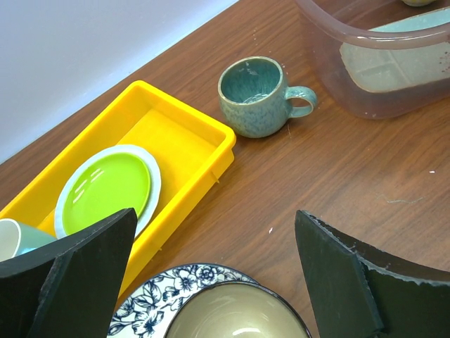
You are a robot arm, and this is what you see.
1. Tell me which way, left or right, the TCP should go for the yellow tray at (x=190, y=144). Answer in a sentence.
From the hand's current position, the yellow tray at (x=190, y=144) is to the left.
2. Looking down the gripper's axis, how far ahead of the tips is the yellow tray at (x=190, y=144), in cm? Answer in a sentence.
The approach depth from the fingertips to the yellow tray at (x=190, y=144) is about 26.1 cm.
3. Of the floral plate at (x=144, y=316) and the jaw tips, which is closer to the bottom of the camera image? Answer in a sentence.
The floral plate at (x=144, y=316) is closer to the bottom edge than the jaw tips.
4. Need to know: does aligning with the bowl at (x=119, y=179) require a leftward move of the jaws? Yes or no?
yes
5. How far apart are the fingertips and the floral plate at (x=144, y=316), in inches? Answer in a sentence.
Measured from the fingertips, the floral plate at (x=144, y=316) is 8.7 in away.
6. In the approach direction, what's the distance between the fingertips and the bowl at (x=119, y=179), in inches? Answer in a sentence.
Along the tool axis, the bowl at (x=119, y=179) sits beyond the tool tip by 7.6 in.
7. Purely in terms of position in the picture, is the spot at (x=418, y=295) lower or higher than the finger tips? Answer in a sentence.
In the picture, the spot at (x=418, y=295) appears lower than the finger tips.
